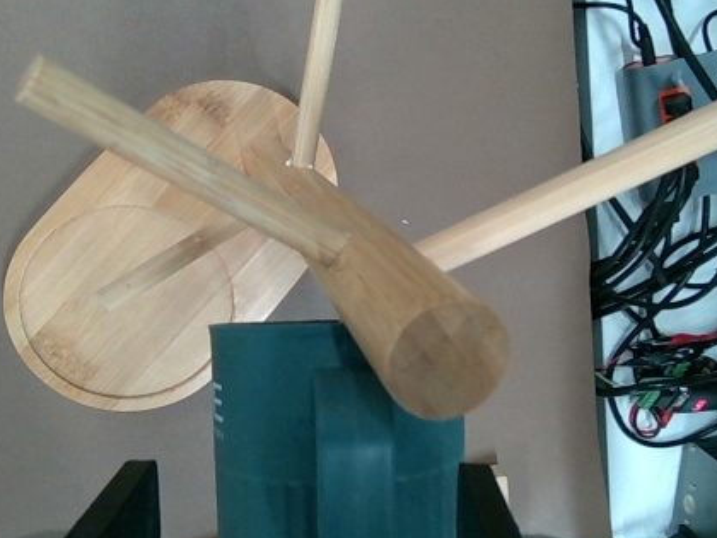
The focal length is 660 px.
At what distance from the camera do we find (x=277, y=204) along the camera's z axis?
0.147 metres

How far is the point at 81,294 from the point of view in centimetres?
37.6

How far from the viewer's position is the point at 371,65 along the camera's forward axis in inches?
15.38

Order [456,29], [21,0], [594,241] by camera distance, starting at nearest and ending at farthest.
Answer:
1. [21,0]
2. [456,29]
3. [594,241]

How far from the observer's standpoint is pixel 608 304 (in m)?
0.484

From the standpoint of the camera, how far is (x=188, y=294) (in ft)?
1.287

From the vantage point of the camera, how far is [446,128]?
0.414 metres

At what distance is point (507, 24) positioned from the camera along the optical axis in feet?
1.328

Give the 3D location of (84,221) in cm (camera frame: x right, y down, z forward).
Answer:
(-15.3, -2.7, 36.5)

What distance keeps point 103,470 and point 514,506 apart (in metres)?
0.303

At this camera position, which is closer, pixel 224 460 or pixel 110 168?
pixel 224 460

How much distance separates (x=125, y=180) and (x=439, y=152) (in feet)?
0.622

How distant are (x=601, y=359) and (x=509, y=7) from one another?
26.7 cm

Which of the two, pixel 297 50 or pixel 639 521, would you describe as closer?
pixel 297 50

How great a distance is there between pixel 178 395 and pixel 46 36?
218 mm

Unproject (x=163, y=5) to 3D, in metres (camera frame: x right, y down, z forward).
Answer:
(-0.106, -0.142, 0.353)

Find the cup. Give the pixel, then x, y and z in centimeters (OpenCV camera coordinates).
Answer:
(335,528), at (-0.5, 5.8, 14.8)

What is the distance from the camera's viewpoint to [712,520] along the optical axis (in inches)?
20.97
